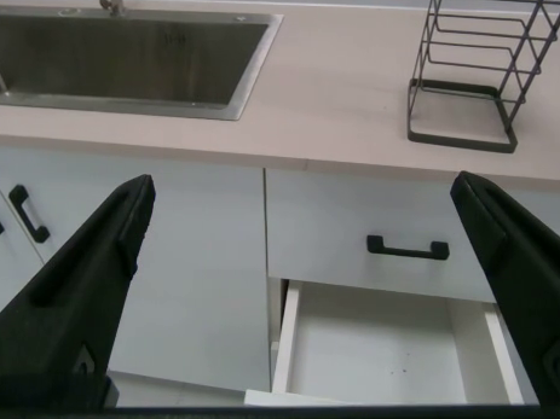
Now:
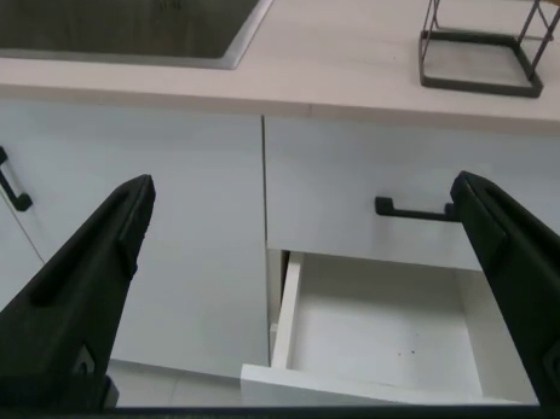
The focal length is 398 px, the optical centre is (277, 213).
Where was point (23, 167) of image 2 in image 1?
[43, 204]
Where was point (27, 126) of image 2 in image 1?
[47, 170]
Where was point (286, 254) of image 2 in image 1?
[285, 282]
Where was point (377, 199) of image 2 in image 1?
[369, 238]
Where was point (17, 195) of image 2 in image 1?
[36, 228]
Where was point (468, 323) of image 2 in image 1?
[457, 343]
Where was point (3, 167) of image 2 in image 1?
[24, 204]
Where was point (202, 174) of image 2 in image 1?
[208, 214]
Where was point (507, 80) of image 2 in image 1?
[486, 136]
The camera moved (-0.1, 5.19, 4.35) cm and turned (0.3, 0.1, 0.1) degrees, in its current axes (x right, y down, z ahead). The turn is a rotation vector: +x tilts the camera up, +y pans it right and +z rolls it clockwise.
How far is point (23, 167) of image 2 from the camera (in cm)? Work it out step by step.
In image 1: (43, 204)
Lens distortion: small
Without the rotation = (43, 204) rotated by (-0.3, -0.1, -0.1) degrees = (42, 206)
Parallax in y = 206 - 167 = 39 px
Pixels from centre = 206 - 213 = -7 px
Depth = (focal length * move down - pixels from centre * move ahead) / parallax = (398 * 5.19 - (-7) * 4.35) / 39 = (2065.62 - (-30.45)) / 39 = 2096.07 / 39 = 53.7 cm
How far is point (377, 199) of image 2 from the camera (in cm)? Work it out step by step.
In image 1: (369, 238)
Lens distortion: small
Without the rotation = (369, 238) rotated by (-0.3, -0.1, -0.1) degrees = (368, 240)
Parallax in y = 240 - 199 = 41 px
Pixels from centre = 240 - 213 = 27 px
Depth = (focal length * move down - pixels from centre * move ahead) / parallax = (398 * 5.19 - 27 * 4.35) / 41 = (2065.62 - 117.45) / 41 = 1948.17 / 41 = 47.5 cm
